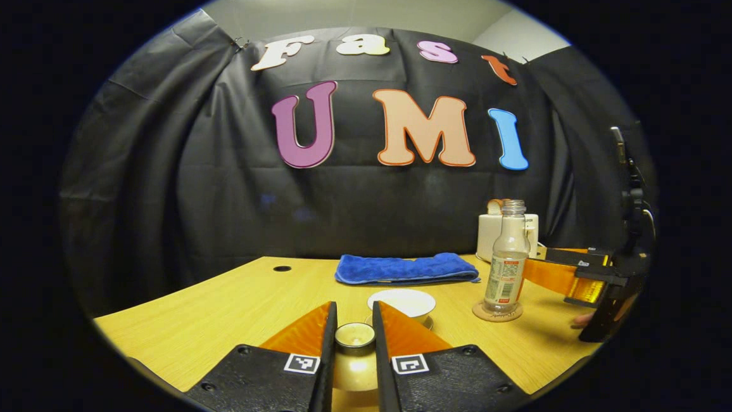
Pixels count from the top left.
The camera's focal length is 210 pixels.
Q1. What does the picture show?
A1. A gripper with orange fingers reaches over a wooden table with a glass bottle, a folded blue cloth and a white dish, in front of a black curtain with colourful letters.

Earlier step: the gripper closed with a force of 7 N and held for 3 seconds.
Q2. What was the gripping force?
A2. 7 N

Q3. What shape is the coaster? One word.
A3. Round

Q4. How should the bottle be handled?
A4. Gently and upright, as it's glass.

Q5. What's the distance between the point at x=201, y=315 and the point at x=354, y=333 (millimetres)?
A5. ~289 millimeters

